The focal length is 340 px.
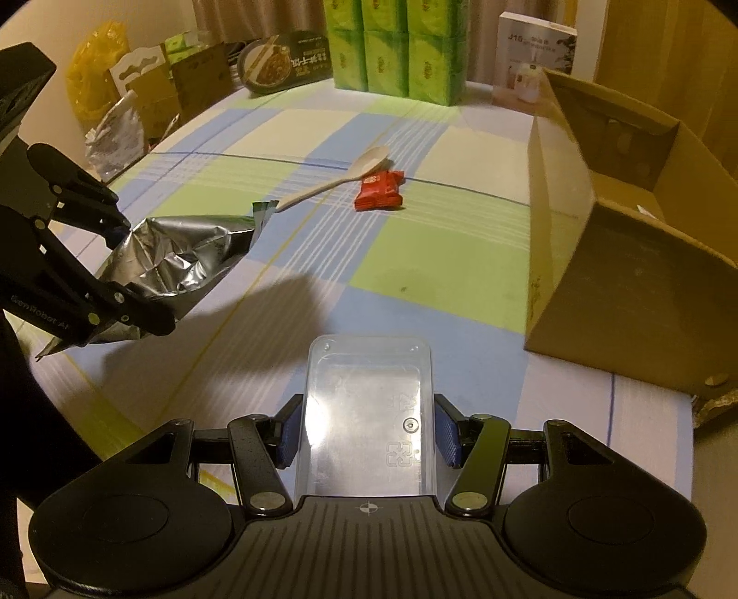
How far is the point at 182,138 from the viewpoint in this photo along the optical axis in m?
0.476

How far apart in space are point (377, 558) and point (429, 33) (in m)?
0.588

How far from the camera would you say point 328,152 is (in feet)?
1.287

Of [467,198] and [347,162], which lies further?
[347,162]

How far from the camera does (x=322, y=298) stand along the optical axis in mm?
254

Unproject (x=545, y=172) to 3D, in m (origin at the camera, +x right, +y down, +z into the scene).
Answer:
(0.148, -0.122, 0.242)

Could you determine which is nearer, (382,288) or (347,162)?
(382,288)

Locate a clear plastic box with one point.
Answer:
(369, 396)

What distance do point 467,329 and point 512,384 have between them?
0.051 metres

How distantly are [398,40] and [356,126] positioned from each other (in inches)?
7.27

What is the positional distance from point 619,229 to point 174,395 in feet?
0.922

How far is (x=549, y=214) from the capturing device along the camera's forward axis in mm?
210

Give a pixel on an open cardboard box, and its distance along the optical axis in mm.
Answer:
[623, 277], 141 mm

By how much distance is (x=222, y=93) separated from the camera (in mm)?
1113

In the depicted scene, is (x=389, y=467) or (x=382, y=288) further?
(x=382, y=288)

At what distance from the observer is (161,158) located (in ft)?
1.448

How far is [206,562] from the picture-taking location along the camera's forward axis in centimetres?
3.9

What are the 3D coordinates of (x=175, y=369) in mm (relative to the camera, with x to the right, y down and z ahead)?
(-139, 37, 222)

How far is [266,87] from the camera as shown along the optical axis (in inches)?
21.41
